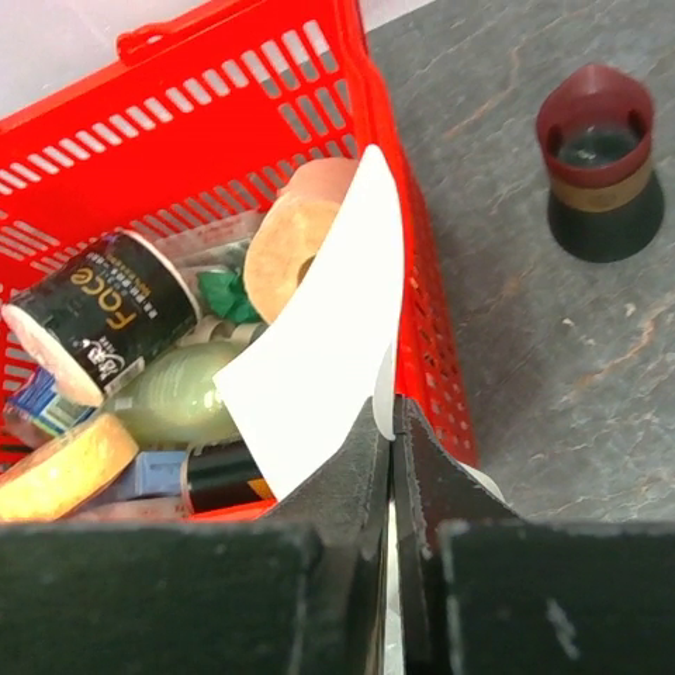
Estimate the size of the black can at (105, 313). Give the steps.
True size ≈ 11.7 cm
Edge pixels: (40, 364), (169, 263)
Size in pixels = √((169 - 40)² + (364 - 263)²) = 164 px
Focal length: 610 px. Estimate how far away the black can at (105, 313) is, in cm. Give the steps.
Distance from the camera = focal length · true size / size in pixels = 610 · 11.7 / 164 = 43.5 cm
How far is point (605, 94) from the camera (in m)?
0.394
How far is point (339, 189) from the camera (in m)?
0.396
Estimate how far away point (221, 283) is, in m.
0.511
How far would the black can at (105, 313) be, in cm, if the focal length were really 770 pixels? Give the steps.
Distance from the camera = focal length · true size / size in pixels = 770 · 11.7 / 164 = 54.9 cm
